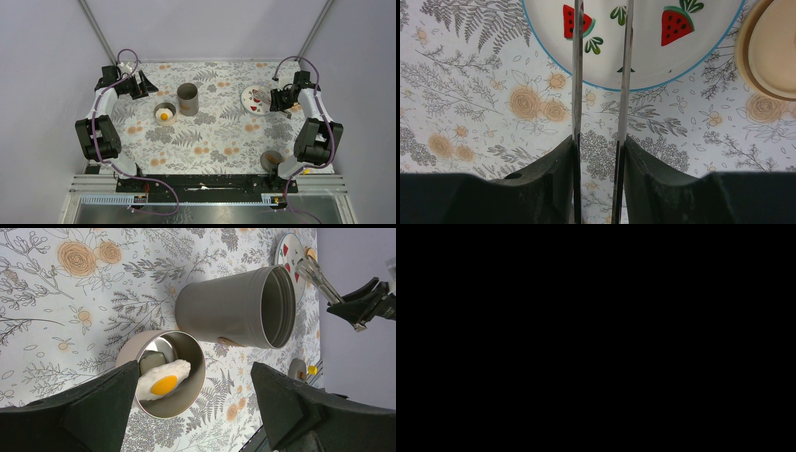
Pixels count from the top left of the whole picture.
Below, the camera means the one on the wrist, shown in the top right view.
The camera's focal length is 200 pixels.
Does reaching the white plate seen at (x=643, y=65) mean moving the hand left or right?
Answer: right
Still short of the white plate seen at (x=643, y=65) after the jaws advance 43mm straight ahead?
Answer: yes
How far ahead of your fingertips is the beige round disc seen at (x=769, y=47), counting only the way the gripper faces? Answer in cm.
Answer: 8.5cm
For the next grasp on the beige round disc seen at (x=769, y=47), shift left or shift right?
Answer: right
